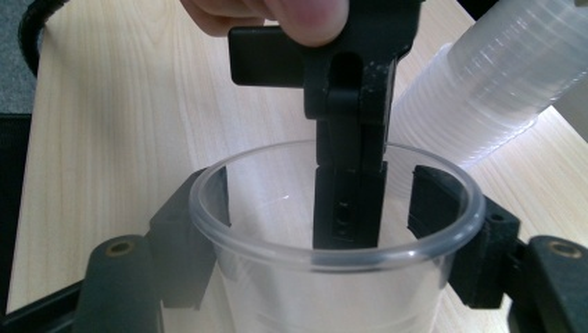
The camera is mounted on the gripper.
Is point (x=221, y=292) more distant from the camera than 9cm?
Yes.
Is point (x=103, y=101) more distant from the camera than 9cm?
Yes.
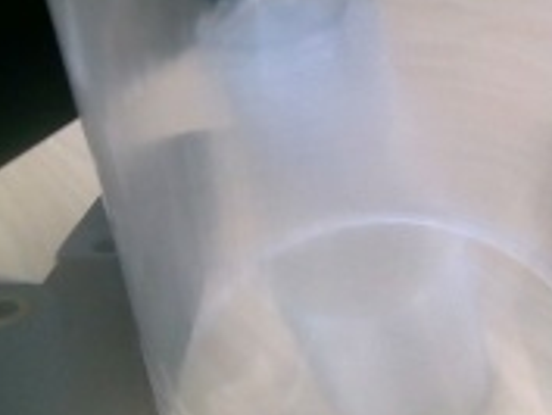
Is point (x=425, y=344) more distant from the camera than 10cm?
No.
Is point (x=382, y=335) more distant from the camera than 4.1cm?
Yes.
